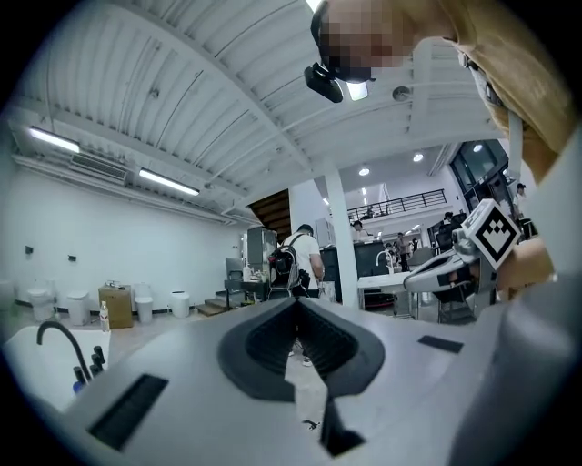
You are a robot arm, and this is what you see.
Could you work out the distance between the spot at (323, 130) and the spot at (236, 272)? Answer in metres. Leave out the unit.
4.30
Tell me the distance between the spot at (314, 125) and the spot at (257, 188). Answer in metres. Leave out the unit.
1.74
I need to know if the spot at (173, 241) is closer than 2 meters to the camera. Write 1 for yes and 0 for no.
0
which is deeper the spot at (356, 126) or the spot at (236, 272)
spot at (236, 272)
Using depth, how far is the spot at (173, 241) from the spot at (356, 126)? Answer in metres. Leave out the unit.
4.45
